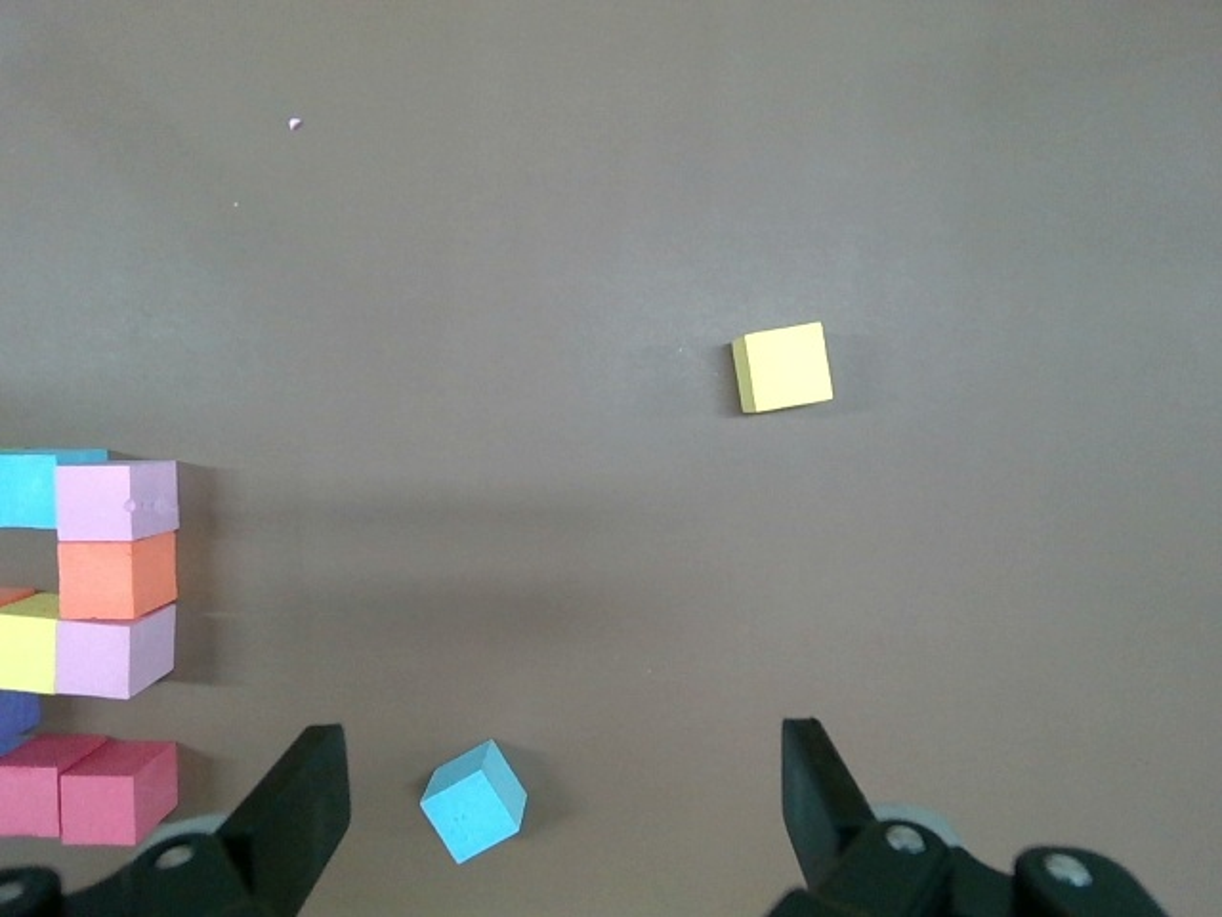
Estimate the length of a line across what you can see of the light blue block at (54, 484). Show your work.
Real size: about 6.2 cm
Opposite edges: (54, 449), (54, 528)
Apparent size = 528 - 449 = 79 px
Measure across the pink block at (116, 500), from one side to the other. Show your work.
Real size: about 6.1 cm
Opposite edges: (115, 462), (118, 540)
Apparent size = sqrt((118 - 115)^2 + (540 - 462)^2) = 78 px
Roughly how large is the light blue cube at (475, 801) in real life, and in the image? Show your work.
Real size: about 7.6 cm
Opposite edges: (433, 824), (517, 779)
Apparent size = sqrt((517 - 433)^2 + (824 - 779)^2) = 95 px
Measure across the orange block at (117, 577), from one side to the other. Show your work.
Real size: about 6.1 cm
Opposite edges: (116, 543), (119, 620)
Apparent size = sqrt((119 - 116)^2 + (620 - 543)^2) = 77 px
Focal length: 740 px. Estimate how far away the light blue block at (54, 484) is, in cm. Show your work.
Depth = focal length * real size / apparent size = 740 * 6.2 / 79 = 58.1 cm
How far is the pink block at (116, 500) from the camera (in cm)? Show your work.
Depth = focal length * real size / apparent size = 740 * 6.1 / 78 = 57.9 cm
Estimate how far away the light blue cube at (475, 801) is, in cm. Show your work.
Depth = focal length * real size / apparent size = 740 * 7.6 / 95 = 59.2 cm
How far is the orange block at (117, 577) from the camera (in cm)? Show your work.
Depth = focal length * real size / apparent size = 740 * 6.1 / 77 = 58.6 cm
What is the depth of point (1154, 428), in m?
0.61
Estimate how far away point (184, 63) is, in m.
0.60
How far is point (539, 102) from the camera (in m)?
0.60
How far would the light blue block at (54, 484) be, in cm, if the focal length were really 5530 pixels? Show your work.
Depth = focal length * real size / apparent size = 5530 * 6.2 / 79 = 434.0 cm
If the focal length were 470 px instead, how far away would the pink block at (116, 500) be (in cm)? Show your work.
Depth = focal length * real size / apparent size = 470 * 6.1 / 78 = 36.8 cm
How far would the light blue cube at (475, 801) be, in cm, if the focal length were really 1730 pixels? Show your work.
Depth = focal length * real size / apparent size = 1730 * 7.6 / 95 = 138.4 cm
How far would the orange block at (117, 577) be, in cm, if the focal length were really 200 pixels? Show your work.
Depth = focal length * real size / apparent size = 200 * 6.1 / 77 = 15.8 cm
